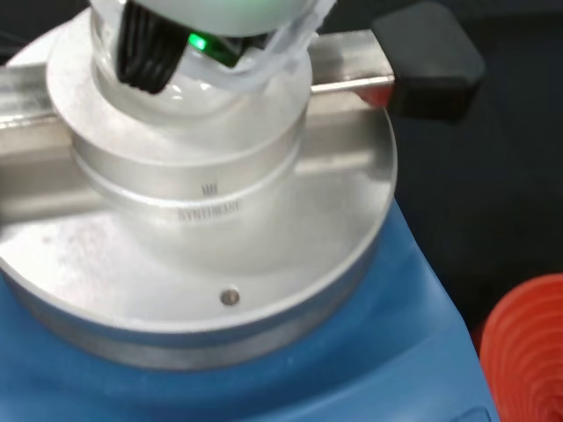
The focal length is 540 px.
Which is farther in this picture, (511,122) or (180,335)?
(511,122)

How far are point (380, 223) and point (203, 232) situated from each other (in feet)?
0.181

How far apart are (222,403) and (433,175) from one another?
7.46 inches

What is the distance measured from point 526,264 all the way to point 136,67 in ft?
0.740

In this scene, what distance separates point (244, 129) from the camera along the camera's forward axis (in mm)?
150

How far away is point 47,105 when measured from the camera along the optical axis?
152mm

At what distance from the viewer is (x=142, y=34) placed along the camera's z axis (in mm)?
124

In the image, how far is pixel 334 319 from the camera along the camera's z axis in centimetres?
18.5

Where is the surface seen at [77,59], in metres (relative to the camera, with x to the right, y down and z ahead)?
(-0.060, -0.044, 0.158)

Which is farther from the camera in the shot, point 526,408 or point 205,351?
point 526,408

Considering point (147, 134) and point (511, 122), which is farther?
point (511, 122)

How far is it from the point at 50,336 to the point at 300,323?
0.080 metres

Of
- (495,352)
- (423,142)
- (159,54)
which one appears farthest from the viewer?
(423,142)

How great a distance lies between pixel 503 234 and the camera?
28.5 centimetres

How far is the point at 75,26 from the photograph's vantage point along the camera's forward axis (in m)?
0.165

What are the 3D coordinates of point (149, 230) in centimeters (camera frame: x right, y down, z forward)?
(-4.0, 0.6, 15.9)

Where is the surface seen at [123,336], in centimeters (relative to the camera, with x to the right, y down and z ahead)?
(-4.4, 3.5, 15.0)

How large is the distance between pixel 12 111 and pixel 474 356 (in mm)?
162

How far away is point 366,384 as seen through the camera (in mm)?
173

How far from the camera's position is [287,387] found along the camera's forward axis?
17.0cm

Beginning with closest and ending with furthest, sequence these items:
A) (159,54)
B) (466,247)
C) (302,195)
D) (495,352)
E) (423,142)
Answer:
(159,54) < (302,195) < (495,352) < (466,247) < (423,142)

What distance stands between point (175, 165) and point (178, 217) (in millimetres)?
21

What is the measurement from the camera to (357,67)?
17.3 centimetres
